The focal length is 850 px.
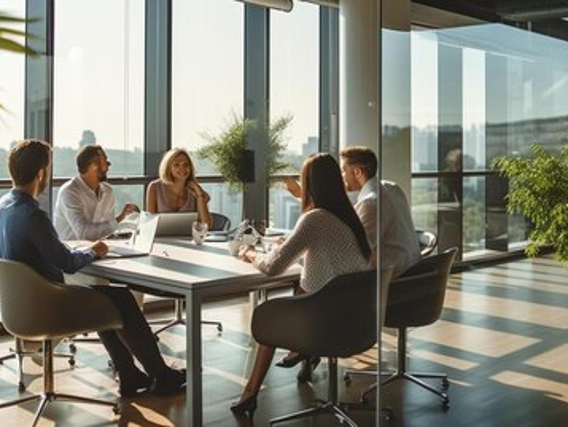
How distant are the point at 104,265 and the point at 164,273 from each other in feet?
1.32

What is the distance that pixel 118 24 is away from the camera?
22.0ft

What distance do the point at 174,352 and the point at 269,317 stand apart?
190 centimetres

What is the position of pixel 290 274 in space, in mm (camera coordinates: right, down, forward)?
(28, 275, 3811)

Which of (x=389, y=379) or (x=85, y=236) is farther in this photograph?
(x=85, y=236)

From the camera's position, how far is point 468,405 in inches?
145

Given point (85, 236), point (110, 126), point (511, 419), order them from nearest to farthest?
point (511, 419)
point (85, 236)
point (110, 126)

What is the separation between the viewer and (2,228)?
3.81 meters

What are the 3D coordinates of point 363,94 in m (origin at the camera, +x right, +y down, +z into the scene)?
(0.30, -0.45, 3.27)

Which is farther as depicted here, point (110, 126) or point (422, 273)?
point (110, 126)

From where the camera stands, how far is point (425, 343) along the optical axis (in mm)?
3410

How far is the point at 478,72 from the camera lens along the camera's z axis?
3.65 metres

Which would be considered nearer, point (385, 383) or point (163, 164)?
point (385, 383)

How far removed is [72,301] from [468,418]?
1.82 metres

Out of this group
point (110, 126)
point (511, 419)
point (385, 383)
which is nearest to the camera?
point (385, 383)

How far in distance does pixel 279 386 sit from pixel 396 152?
111cm

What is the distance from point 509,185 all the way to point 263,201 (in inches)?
90.8

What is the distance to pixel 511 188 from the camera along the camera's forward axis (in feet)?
12.8

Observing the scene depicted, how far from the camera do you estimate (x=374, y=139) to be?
3.21m

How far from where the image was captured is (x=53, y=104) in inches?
205

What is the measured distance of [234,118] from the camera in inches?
294

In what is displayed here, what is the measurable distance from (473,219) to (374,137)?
0.76 meters

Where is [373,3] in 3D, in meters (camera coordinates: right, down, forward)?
(0.34, -0.80, 3.26)
